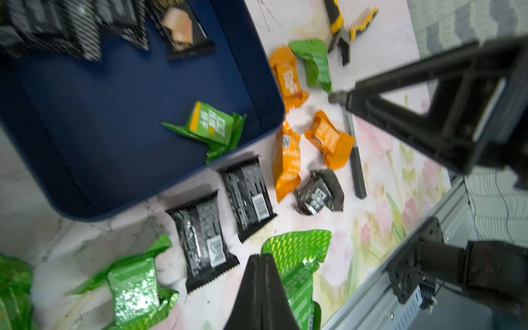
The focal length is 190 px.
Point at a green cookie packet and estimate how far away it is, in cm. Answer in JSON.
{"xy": [310, 49], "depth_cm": 28.2}
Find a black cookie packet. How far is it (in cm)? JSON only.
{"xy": [186, 39], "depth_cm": 18.8}
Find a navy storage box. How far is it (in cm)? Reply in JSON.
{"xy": [83, 113], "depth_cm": 15.9}
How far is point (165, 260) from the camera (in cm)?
17.9
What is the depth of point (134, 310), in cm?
15.1
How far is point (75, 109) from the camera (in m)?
0.156
